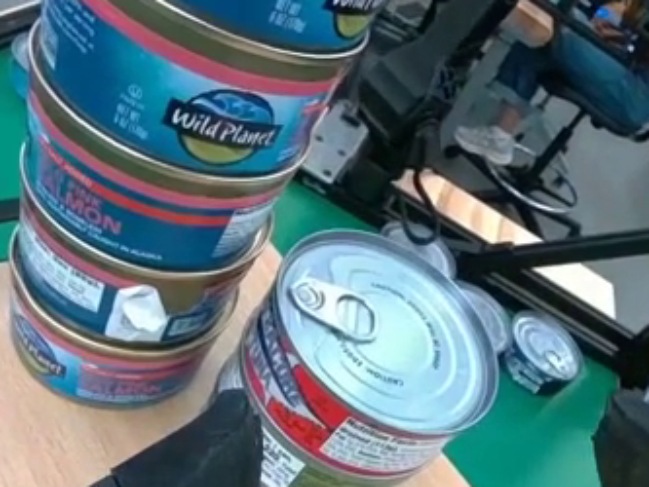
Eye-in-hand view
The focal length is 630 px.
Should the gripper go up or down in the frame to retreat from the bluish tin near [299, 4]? down
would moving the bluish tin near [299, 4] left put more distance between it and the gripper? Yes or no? yes
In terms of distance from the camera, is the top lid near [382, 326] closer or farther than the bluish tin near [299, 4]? farther
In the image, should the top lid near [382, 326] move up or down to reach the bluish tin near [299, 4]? up
